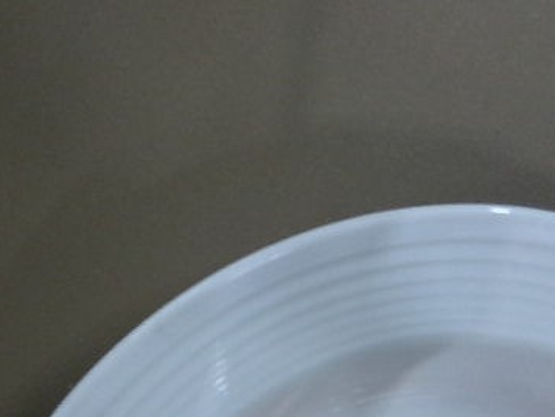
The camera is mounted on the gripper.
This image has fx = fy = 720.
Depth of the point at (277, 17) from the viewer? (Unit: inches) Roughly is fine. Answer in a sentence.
In this image, the depth of the point at (277, 17) is roughly 7 inches.
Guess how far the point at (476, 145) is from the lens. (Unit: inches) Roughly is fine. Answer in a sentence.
The point at (476, 145) has a depth from the camera of 8 inches.
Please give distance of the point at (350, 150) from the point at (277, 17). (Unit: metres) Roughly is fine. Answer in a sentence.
The point at (350, 150) and the point at (277, 17) are 0.04 metres apart.
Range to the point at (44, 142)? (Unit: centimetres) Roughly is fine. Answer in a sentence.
Looking through the camera, the point at (44, 142) is about 17 centimetres away.
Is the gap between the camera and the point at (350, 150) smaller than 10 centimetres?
No.
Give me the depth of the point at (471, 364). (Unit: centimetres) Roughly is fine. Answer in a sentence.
Along the camera's viewing axis, the point at (471, 364) is 17 centimetres out.
